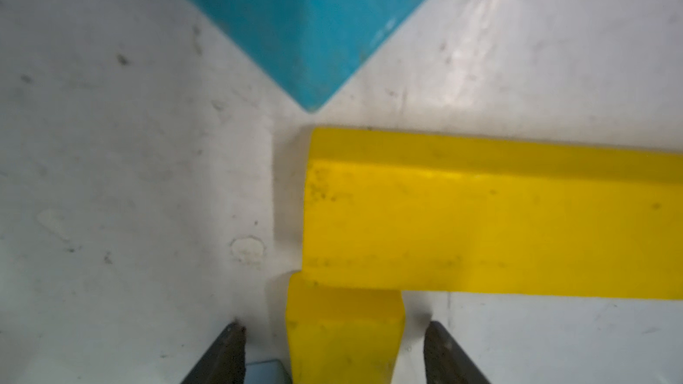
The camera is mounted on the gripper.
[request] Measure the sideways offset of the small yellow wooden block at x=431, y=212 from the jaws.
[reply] 1.8 cm right
